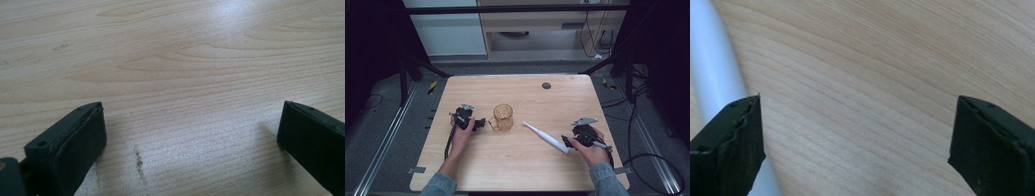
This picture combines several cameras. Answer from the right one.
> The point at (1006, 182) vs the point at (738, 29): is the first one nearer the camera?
Yes
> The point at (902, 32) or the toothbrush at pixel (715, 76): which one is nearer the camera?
It looks like the toothbrush at pixel (715, 76) is nearer.
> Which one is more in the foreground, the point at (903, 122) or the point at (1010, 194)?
The point at (1010, 194) is closest.
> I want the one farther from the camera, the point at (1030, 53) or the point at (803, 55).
The point at (1030, 53) is further away.
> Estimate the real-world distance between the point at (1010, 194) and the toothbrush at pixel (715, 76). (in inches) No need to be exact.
Roughly 5 inches.
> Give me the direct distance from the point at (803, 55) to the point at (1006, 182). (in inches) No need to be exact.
Looks like 5 inches.
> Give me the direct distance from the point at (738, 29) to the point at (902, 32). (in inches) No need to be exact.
Approximately 4 inches.
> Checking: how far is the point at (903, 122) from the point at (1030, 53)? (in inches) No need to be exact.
4 inches
